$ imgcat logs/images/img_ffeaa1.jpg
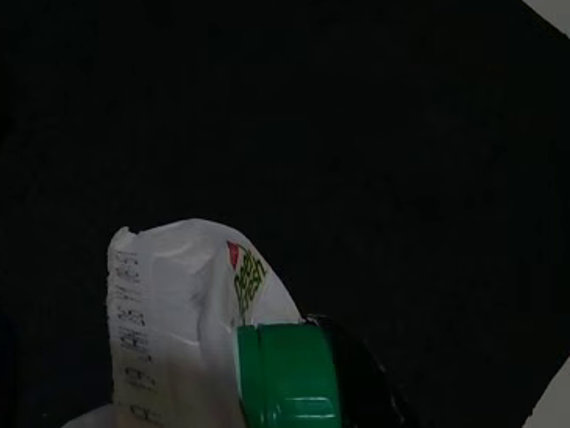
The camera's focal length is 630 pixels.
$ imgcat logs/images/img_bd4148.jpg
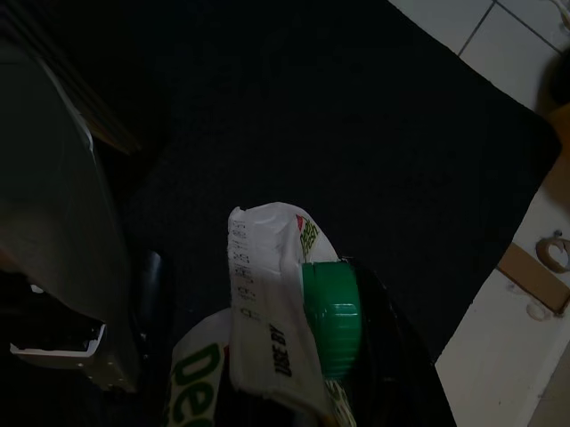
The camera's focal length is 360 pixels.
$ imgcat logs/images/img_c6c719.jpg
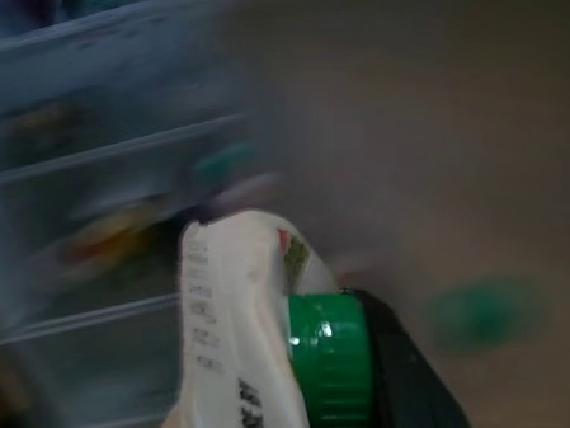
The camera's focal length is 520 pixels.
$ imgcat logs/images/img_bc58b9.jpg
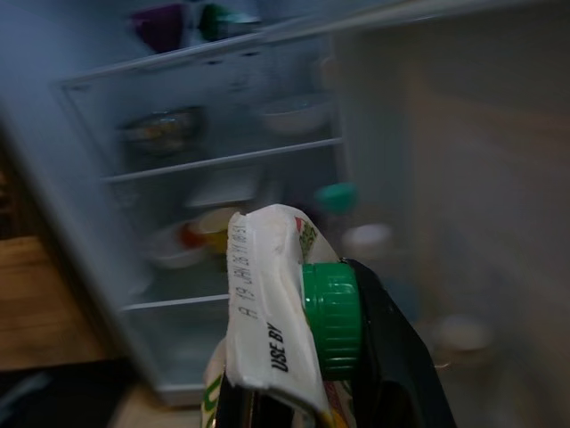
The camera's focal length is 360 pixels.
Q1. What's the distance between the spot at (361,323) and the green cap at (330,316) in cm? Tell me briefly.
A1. Close to 0.6 centimetres.

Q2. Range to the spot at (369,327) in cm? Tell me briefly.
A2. I'd say 7.1 centimetres.

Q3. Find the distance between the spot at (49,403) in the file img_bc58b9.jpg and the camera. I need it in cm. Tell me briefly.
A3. Estimated at 85.7 centimetres.

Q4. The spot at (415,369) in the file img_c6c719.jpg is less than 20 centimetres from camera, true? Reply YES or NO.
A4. YES

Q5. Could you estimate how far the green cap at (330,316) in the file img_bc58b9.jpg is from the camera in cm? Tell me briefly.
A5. Roughly 7.1 centimetres from the viewpoint.

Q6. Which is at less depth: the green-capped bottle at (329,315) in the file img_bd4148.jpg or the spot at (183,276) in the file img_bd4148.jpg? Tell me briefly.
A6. Pretty sure it's the green-capped bottle at (329,315) in the file img_bd4148.jpg.

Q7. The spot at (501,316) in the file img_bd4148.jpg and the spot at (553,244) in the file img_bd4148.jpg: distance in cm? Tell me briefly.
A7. Close to 15.0 centimetres.

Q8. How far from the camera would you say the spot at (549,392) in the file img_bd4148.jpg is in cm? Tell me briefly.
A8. It's about 52.7 centimetres away.

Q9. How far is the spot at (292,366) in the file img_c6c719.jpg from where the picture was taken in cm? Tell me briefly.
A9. 7.1 centimetres from the camera.

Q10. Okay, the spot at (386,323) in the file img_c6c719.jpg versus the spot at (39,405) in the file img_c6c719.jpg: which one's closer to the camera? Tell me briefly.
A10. The spot at (386,323) in the file img_c6c719.jpg, it seems.

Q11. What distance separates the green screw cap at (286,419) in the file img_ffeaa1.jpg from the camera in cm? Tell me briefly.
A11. I'd estimate 6.8 centimetres.

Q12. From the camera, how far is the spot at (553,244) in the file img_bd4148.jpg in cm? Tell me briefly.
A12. Maybe 57.7 centimetres.

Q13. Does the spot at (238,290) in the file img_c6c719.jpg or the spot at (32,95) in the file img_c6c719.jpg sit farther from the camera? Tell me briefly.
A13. The more distant is the spot at (32,95) in the file img_c6c719.jpg.

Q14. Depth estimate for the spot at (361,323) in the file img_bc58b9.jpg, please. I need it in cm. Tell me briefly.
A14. That's 7.2 centimetres.

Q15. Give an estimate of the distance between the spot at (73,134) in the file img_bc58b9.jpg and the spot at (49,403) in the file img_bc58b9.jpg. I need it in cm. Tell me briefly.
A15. Looks like 65.5 centimetres.

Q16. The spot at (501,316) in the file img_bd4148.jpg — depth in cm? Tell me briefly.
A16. Approximately 54.7 centimetres.

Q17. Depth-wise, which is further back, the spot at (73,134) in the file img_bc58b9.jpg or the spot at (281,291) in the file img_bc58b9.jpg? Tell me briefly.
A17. The spot at (73,134) in the file img_bc58b9.jpg is further.

